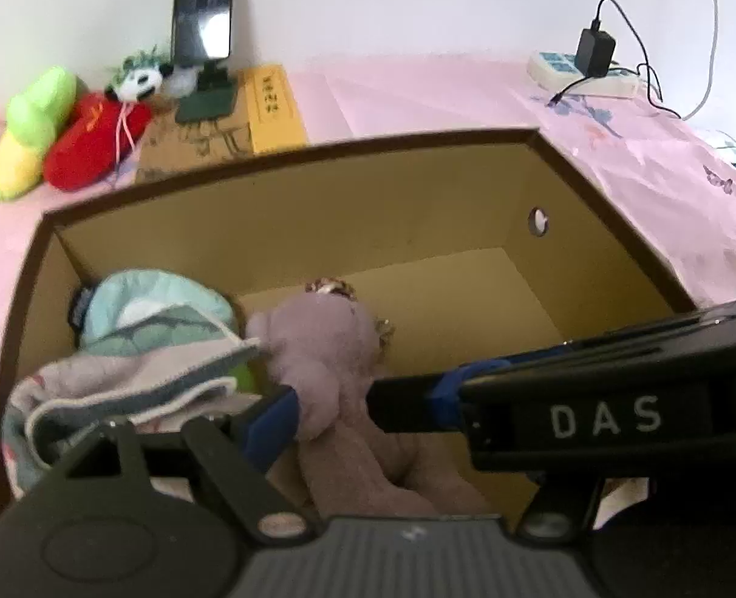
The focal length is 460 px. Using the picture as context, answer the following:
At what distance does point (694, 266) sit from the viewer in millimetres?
334

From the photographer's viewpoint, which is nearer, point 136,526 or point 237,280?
point 136,526

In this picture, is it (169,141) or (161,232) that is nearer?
(161,232)

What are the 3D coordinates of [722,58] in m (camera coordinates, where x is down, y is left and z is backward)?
(-0.533, -0.770, -0.658)

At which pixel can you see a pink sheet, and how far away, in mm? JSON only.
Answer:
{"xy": [434, 93], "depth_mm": 503}

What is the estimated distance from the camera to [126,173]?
1.328 feet

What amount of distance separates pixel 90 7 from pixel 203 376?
0.527 m

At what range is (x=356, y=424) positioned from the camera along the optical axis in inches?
7.41

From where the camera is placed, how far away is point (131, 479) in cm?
6.8

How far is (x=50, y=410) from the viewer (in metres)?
0.122

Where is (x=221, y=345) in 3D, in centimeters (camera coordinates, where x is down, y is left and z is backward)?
(1.9, 6.0, -17.8)

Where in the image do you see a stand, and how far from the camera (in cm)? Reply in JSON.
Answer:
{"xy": [208, 104], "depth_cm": 46.0}

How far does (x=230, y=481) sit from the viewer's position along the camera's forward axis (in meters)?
0.073

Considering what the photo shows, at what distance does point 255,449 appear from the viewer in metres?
0.105

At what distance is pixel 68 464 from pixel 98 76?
58.5cm

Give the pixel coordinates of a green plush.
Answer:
[24,135]

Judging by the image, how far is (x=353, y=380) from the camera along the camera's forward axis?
205 mm

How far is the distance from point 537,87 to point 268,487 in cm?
62.0

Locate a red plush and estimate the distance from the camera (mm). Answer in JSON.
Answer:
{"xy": [94, 141], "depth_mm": 389}

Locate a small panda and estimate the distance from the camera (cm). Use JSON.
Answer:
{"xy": [139, 81], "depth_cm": 40.8}

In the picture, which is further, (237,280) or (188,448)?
(237,280)

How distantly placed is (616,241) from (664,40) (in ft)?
2.408

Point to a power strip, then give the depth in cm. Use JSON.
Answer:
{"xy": [572, 74], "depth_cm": 51.9}
